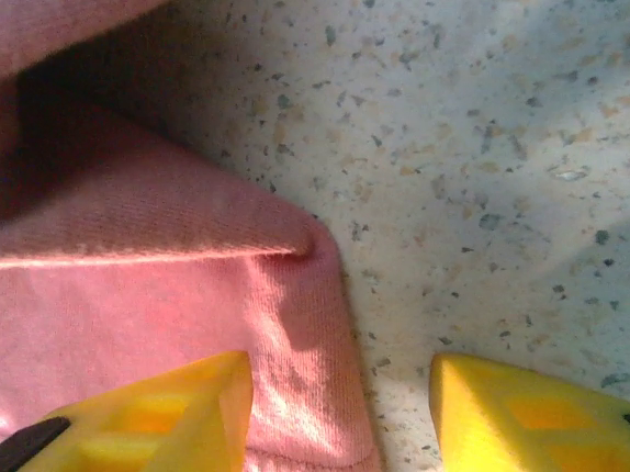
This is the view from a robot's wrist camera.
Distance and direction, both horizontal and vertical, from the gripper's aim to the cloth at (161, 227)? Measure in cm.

left 3.3 / up 3.5

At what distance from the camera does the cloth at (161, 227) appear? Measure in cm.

7.9

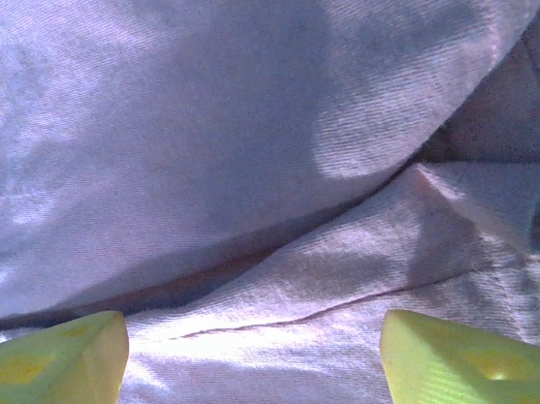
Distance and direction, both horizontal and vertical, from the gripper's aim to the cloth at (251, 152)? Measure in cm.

left 0.0 / up 3.3

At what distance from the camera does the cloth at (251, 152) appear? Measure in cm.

11.1

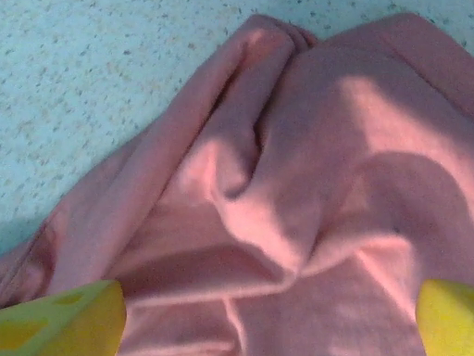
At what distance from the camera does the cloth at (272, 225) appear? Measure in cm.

16.6

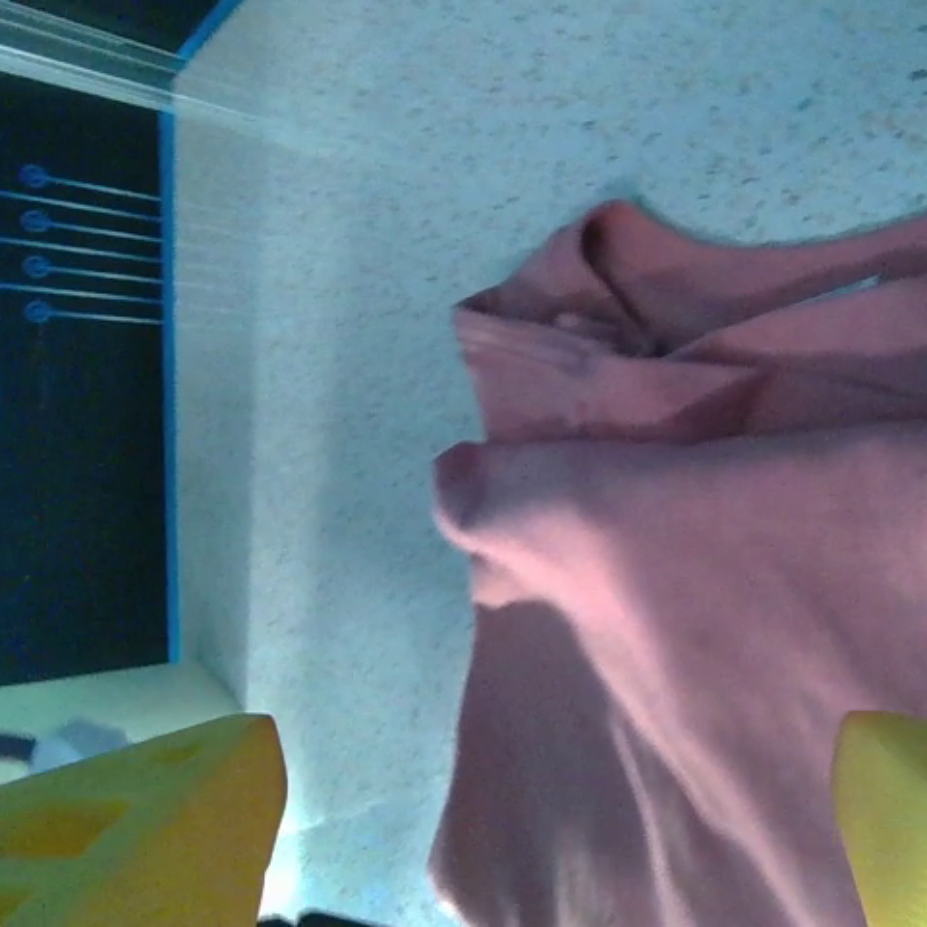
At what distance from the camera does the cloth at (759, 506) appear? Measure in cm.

17.0

